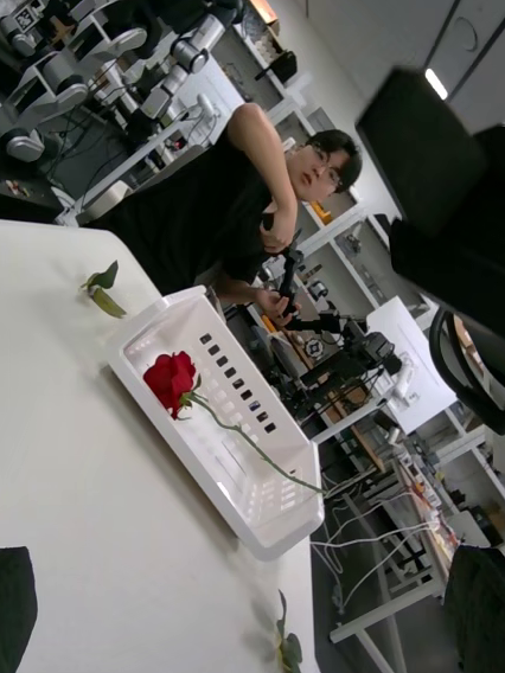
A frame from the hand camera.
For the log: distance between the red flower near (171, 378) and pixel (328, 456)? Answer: around 398.9 centimetres
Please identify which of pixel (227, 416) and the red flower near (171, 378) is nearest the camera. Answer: the red flower near (171, 378)
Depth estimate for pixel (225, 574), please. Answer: around 56.9 centimetres
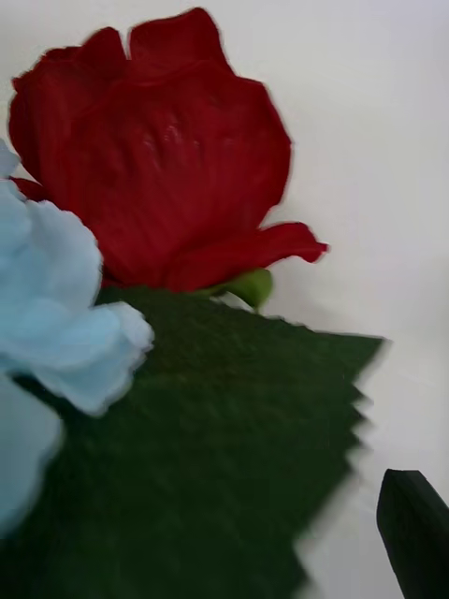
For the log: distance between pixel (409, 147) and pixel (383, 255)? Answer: around 4.7 centimetres
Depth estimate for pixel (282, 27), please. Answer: around 15.0 centimetres
